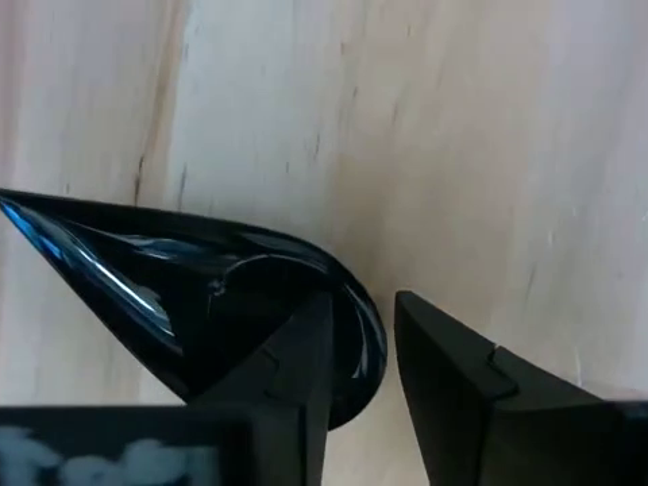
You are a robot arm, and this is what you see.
If the gripper were to line up with the glossy black teardrop plate at pixel (158,290), would it shift left or right? -> With the gripper as reference, the glossy black teardrop plate at pixel (158,290) sits to the left.
i need the depth for the glossy black teardrop plate at pixel (158,290) -> The depth at the glossy black teardrop plate at pixel (158,290) is 9.7 cm.
